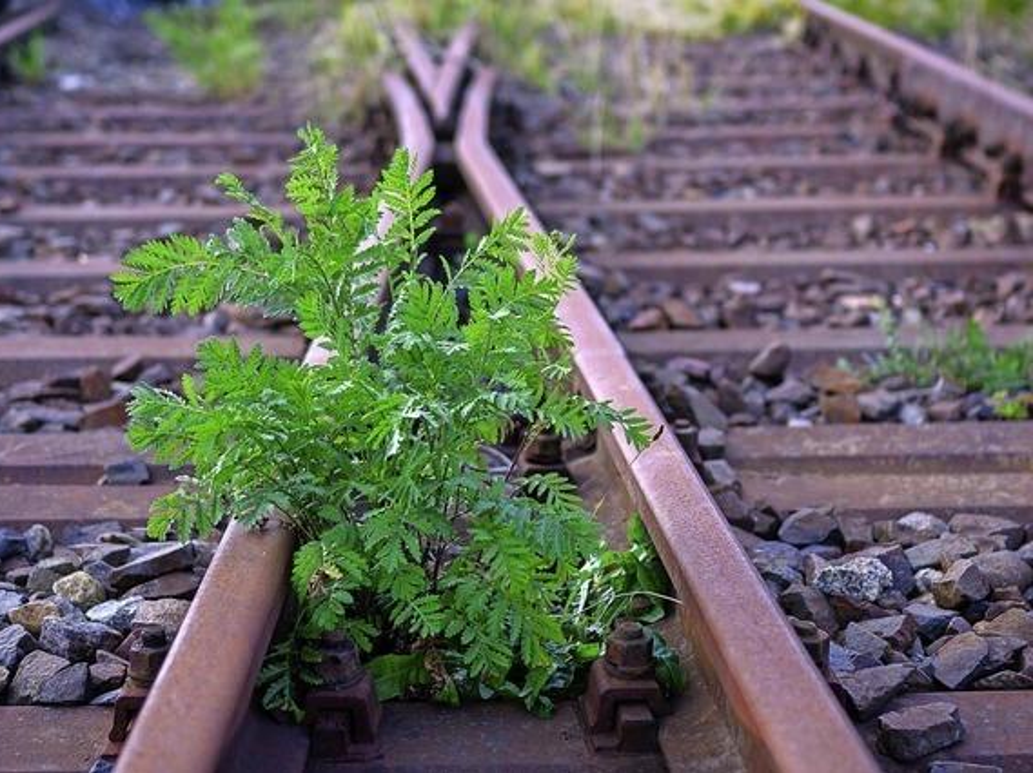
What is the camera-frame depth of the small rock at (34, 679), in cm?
254.5
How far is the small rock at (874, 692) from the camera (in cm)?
242.7
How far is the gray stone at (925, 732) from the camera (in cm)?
230.1
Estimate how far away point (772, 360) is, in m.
4.27
